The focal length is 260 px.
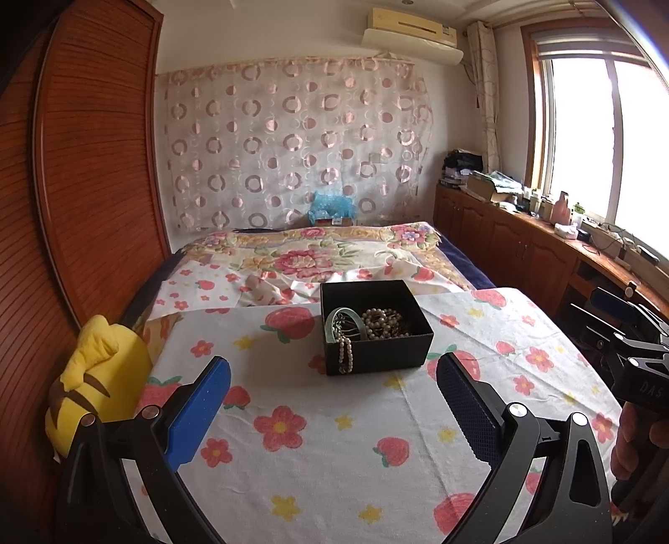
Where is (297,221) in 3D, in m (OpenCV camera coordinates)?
(-0.309, -0.538, 2.120)

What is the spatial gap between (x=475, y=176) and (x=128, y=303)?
2209 mm

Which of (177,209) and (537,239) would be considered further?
(177,209)

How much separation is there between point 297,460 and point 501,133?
8.101ft

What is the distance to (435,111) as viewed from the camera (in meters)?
1.762

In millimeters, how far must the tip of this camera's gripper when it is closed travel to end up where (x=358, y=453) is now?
153

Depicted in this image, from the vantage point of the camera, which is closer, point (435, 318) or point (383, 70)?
point (435, 318)

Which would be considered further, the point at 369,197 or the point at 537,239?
the point at 369,197

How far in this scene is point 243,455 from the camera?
0.662 feet

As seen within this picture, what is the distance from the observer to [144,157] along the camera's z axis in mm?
827

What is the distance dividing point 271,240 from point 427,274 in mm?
856

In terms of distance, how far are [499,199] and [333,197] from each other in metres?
1.304

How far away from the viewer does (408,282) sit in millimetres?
899

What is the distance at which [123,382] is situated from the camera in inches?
14.99

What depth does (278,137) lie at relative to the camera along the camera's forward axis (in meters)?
1.737

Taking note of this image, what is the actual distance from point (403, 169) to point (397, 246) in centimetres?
104.5

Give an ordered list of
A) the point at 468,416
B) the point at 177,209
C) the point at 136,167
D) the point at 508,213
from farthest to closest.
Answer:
the point at 177,209 > the point at 508,213 > the point at 136,167 > the point at 468,416

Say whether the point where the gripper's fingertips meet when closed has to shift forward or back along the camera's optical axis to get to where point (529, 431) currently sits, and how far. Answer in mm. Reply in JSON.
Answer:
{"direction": "back", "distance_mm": 81}

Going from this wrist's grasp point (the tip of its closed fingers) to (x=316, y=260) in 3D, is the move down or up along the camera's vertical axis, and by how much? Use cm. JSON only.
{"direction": "up", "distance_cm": 14.5}

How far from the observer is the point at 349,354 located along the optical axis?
0.885 ft

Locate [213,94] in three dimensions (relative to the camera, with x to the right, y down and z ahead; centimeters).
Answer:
(-94.6, -149.1, 144.3)

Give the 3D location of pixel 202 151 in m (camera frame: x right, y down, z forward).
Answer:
(-1.052, -1.069, 1.665)

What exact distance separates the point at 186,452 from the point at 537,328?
50.6 cm

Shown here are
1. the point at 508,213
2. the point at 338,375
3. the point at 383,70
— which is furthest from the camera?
the point at 383,70

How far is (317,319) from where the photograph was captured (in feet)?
1.284

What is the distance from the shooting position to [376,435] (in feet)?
0.747

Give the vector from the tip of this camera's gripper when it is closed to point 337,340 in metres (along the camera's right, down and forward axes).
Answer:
(0.004, 0.027, 0.151)
